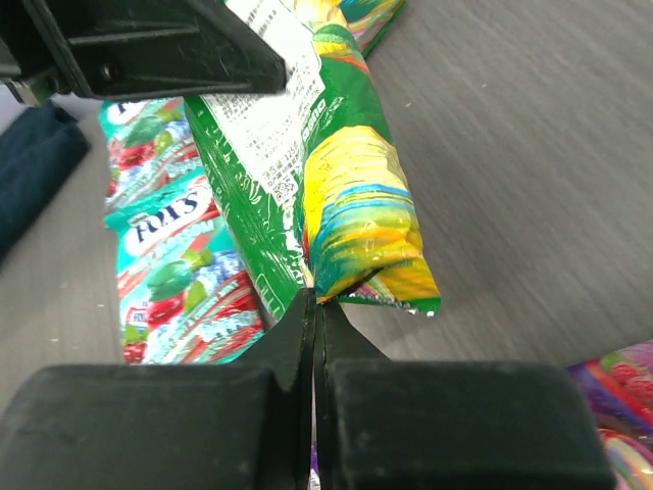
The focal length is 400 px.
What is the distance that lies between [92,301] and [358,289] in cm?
36.1

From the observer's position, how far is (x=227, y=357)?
0.282 metres

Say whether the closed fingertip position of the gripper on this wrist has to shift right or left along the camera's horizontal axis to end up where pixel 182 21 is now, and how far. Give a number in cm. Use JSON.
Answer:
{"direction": "left", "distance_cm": 4.9}

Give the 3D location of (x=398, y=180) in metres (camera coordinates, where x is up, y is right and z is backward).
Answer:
(0.020, 0.023, -0.117)

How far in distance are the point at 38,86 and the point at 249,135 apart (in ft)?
0.263

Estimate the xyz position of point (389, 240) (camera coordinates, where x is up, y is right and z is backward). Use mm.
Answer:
(2, 18, -107)

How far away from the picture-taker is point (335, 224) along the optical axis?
0.114 m

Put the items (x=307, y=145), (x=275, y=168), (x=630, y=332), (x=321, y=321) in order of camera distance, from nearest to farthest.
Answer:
(x=321, y=321)
(x=307, y=145)
(x=275, y=168)
(x=630, y=332)

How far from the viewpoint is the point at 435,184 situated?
0.273 m

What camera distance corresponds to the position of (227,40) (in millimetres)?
147

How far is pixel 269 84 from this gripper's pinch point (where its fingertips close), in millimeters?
84

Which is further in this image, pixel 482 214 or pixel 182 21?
pixel 482 214

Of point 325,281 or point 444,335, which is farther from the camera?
point 444,335

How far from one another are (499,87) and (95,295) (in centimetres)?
39.3

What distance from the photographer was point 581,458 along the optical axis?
0.030 metres

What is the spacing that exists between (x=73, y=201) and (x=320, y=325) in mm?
454

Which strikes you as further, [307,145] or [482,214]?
[482,214]

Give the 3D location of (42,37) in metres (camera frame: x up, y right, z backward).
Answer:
(0.082, -0.108, -0.153)

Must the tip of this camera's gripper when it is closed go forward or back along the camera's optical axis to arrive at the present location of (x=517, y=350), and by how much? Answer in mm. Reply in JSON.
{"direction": "forward", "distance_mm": 71}

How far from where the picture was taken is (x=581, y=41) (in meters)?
0.260

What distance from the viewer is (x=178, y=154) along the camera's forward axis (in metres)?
0.358

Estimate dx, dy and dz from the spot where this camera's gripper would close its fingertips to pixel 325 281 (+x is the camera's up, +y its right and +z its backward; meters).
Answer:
(0.009, 0.004, 0.035)

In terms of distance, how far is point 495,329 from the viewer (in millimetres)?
229

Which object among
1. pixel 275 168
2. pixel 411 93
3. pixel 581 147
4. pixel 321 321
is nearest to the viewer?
pixel 321 321

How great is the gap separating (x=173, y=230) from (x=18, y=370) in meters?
0.243

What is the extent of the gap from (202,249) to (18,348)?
0.875 feet

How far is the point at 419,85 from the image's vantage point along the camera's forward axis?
0.303 meters
